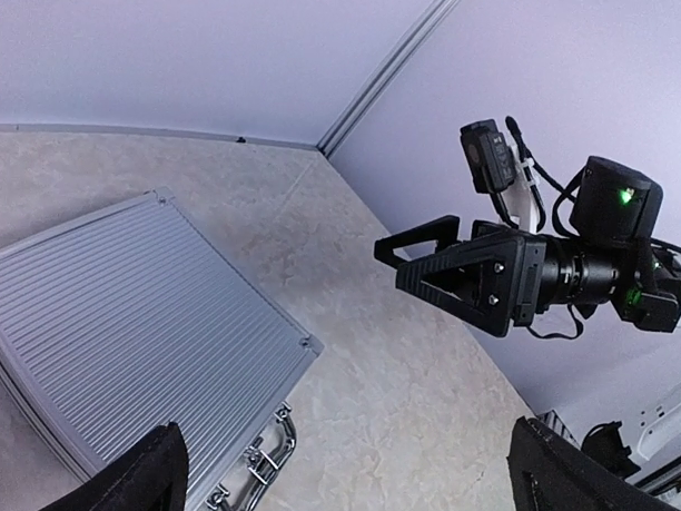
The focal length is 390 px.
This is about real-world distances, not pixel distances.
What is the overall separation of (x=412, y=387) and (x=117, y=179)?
0.425 meters

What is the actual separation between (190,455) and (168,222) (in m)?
0.191

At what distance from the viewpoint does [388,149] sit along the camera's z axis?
0.793 m

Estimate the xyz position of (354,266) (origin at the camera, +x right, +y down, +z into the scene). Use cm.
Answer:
(2.0, 1.6, 56.9)

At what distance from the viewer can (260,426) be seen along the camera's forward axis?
0.780 feet

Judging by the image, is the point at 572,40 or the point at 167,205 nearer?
the point at 167,205

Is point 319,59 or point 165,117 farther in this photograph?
point 319,59

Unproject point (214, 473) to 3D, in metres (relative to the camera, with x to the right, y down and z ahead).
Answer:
(-0.073, 0.127, 0.197)

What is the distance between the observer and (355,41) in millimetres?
642

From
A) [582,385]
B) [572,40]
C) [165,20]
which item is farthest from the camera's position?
[582,385]

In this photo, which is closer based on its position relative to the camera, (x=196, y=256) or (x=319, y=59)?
(x=196, y=256)

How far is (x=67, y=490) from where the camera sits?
174mm

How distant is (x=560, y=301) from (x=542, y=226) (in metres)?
0.062

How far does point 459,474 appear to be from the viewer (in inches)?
15.72

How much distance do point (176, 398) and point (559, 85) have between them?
2.383ft

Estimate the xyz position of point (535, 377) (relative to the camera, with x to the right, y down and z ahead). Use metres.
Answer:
(0.375, 0.235, 0.667)

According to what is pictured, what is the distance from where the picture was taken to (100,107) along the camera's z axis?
0.425 metres

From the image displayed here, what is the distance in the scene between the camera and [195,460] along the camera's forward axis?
7.70 inches

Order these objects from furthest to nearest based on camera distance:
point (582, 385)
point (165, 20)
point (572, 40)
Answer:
1. point (582, 385)
2. point (572, 40)
3. point (165, 20)

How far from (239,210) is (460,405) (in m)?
0.391

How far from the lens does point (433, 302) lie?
0.243 metres

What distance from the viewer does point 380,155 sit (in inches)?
31.78

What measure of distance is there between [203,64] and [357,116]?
0.400 metres
